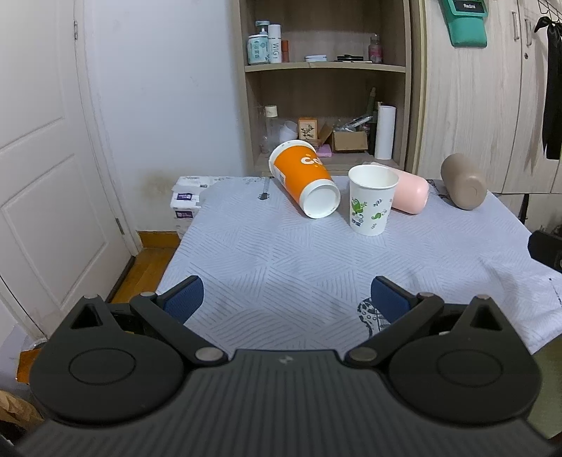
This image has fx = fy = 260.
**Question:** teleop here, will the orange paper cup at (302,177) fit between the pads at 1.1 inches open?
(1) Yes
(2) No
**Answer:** (2) No

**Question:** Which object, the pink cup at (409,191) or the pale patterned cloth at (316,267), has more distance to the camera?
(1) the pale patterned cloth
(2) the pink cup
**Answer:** (2) the pink cup

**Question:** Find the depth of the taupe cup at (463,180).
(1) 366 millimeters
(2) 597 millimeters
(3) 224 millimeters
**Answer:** (1) 366 millimeters

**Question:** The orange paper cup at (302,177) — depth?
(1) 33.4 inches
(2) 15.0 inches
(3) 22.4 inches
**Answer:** (2) 15.0 inches

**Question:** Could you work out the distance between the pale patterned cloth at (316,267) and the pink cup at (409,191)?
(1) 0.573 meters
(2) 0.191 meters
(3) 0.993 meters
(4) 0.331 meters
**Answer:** (2) 0.191 meters

